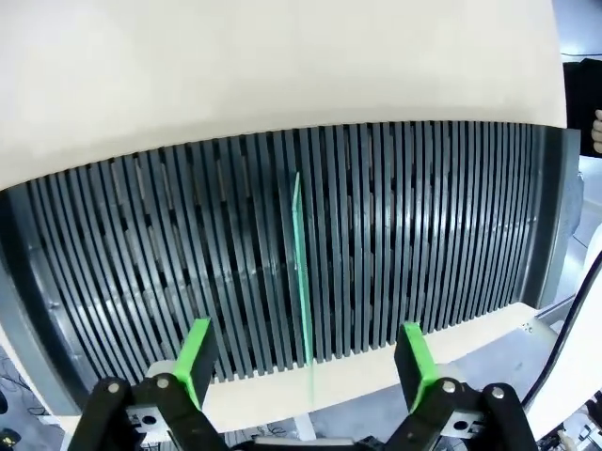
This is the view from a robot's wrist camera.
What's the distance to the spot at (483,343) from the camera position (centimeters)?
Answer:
33.8 centimeters
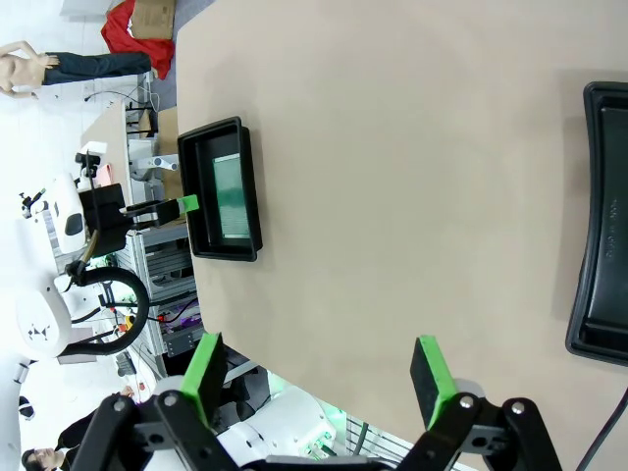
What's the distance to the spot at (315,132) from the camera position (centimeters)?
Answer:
36.7 centimeters
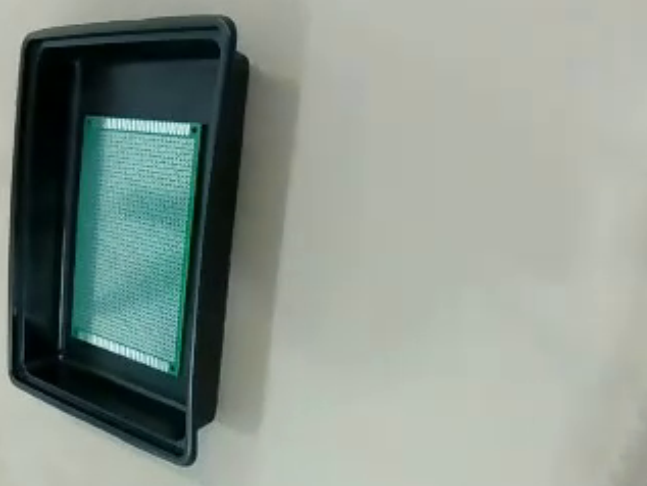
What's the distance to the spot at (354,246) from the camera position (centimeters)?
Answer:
28.9 centimeters
